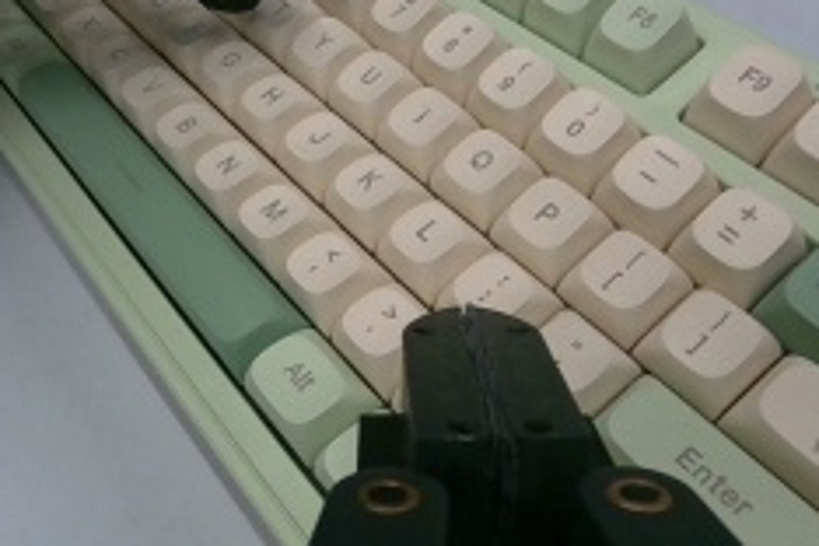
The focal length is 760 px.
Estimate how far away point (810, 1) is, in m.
0.203
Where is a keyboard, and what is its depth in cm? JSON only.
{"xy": [810, 250], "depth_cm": 13.7}
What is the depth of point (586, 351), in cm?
13.0
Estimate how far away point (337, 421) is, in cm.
13.5
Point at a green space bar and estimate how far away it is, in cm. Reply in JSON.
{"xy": [243, 313], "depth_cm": 15.0}
